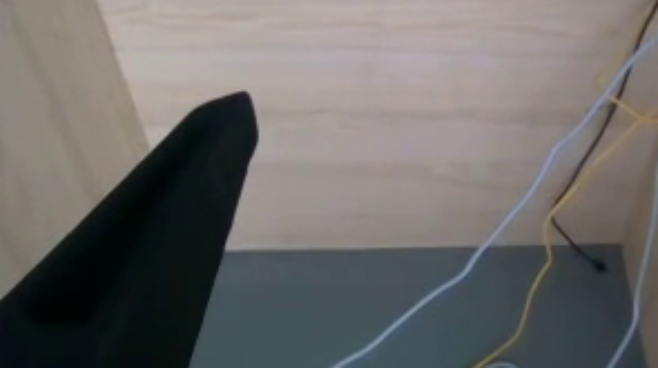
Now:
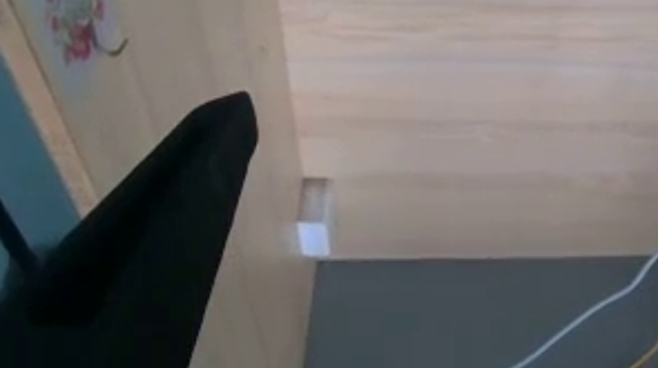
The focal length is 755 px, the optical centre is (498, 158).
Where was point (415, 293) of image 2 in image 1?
[287, 280]
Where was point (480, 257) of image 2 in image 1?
[356, 246]
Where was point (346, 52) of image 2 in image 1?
[174, 38]
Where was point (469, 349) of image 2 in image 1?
[332, 335]
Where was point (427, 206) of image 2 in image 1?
[290, 194]
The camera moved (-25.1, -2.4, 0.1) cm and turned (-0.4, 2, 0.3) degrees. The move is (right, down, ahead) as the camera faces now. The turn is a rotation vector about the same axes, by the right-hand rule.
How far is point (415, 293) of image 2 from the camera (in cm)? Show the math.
Same point in image 1: (287, 280)
Lens distortion: small
Corrected for the turn = (287, 280) rotated by (0.4, -2, -0.3) degrees = (259, 277)
Parallax in x = 259 - 415 = -156 px
Pixels from centre = 259 - 498 = -239 px
Depth = (focal length × move right - pixels from centre × move ahead) / parallax = (755 × (-25.1) - (-239) × 0.1) / (-156) = (-18950.5 - (-23.9)) / (-156) = -18926.6 / (-156) = 121.3 cm
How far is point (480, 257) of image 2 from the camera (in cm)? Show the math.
Same point in image 1: (356, 246)
Lens distortion: small
Corrected for the turn = (356, 246) rotated by (0.4, -2, -0.3) degrees = (329, 242)
Parallax in x = 329 - 480 = -151 px
Pixels from centre = 329 - 498 = -169 px
Depth = (focal length × move right - pixels from centre × move ahead) / parallax = (755 × (-25.1) - (-169) × 0.1) / (-151) = (-18950.5 - (-16.9)) / (-151) = -18933.6 / (-151) = 125.4 cm
